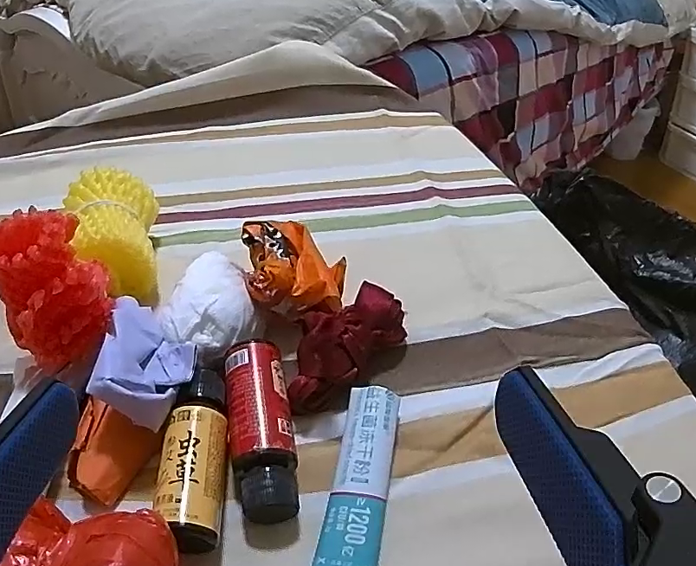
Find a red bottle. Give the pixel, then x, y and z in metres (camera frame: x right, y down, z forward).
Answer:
[260,428], at (-0.030, 0.052, 0.181)

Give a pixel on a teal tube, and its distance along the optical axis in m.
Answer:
[351, 516], 0.168 m

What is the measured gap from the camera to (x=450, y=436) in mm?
202

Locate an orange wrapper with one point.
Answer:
(290,271)

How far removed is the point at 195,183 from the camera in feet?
1.108

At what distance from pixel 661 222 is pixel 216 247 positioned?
16.59 inches

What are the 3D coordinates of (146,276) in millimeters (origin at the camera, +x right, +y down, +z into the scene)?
(-97, -2, 245)

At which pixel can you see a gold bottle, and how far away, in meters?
(196,465), 0.168 meters

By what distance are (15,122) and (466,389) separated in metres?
1.962

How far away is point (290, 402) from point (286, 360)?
0.028 meters

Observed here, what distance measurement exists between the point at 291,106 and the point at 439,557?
35.6 centimetres

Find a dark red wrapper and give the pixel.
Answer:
(340, 341)

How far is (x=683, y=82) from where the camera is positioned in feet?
4.911

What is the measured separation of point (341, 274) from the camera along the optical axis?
233mm

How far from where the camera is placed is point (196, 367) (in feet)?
0.675

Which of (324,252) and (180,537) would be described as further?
(324,252)

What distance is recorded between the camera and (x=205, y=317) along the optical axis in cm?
20.9

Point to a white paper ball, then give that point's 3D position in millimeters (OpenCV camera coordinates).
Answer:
[206,308], at (-57, 11, 210)

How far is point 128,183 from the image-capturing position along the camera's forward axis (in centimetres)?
26.5

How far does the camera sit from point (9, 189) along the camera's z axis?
1.085 feet

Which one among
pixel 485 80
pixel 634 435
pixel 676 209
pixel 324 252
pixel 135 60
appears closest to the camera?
pixel 634 435

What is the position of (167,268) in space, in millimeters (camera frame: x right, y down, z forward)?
(-96, -7, 273)

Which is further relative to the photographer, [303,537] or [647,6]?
[647,6]
